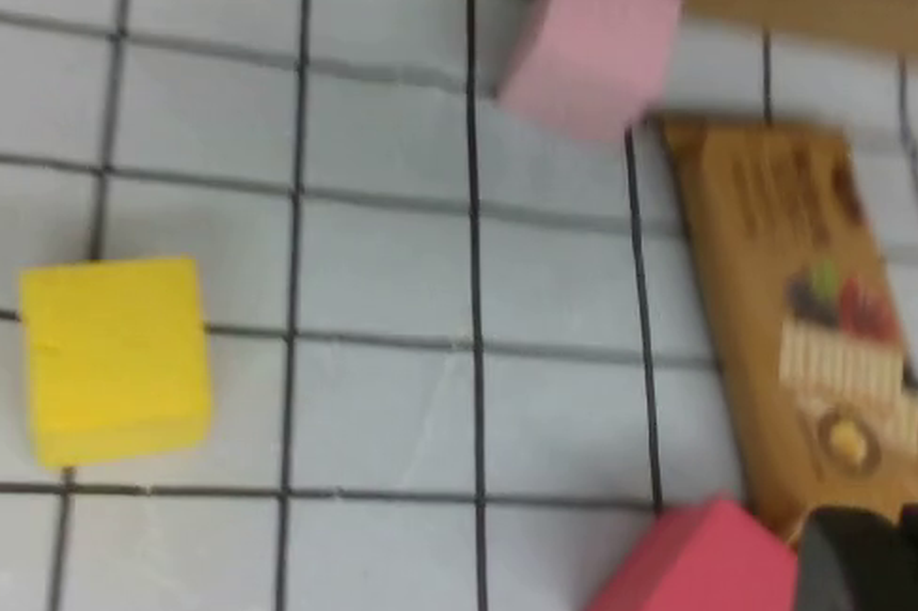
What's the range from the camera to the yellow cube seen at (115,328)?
24.7 centimeters.

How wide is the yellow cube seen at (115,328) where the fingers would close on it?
3.6 centimeters.

